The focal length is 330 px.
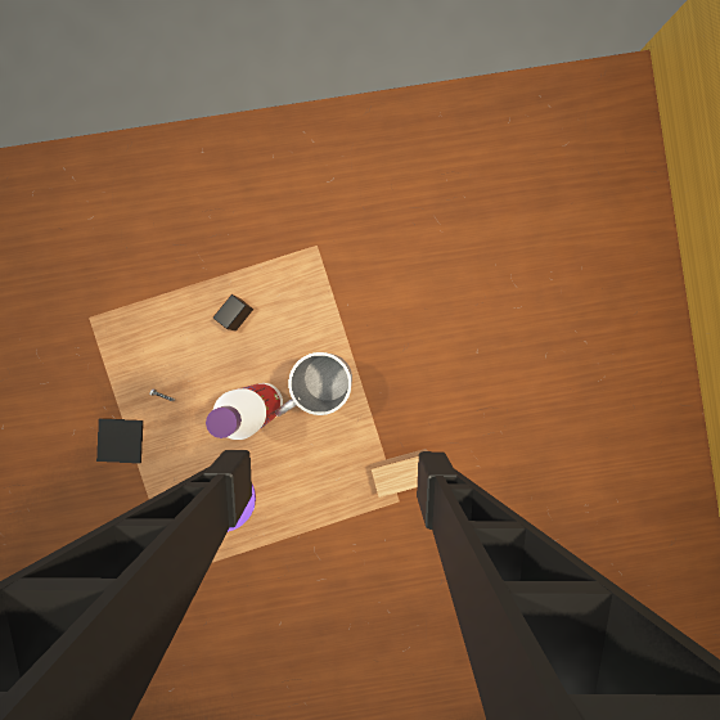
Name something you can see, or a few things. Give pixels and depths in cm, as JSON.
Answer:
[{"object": "tile", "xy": [120, 440], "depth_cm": 45.5}, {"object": "mug", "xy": [319, 385], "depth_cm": 45.7}, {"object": "bottle", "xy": [243, 412], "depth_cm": 33.8}, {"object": "block", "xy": [396, 473], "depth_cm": 44.1}, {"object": "bolt", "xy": [161, 395], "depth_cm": 45.2}]

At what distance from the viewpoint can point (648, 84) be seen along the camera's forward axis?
46.4 centimetres

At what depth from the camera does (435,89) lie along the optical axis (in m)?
0.460

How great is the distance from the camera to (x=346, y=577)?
0.465m

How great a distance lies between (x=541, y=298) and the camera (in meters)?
0.465

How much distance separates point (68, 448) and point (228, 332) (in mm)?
277

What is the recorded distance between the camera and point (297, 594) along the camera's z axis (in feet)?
1.522

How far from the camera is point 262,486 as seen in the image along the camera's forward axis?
1.514 feet

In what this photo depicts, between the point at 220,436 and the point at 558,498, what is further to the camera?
the point at 558,498

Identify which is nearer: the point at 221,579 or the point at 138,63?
the point at 221,579

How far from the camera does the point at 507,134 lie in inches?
18.18

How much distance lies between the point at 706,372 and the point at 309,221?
0.598 m

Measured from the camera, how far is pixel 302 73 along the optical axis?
127.2 centimetres

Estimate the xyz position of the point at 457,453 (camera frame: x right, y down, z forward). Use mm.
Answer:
(139, 133, 465)

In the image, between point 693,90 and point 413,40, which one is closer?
point 693,90

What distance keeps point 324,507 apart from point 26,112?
1881mm

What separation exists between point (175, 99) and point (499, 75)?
1.364 meters

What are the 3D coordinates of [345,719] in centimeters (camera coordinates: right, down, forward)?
(-2.1, 51.5, 46.6)
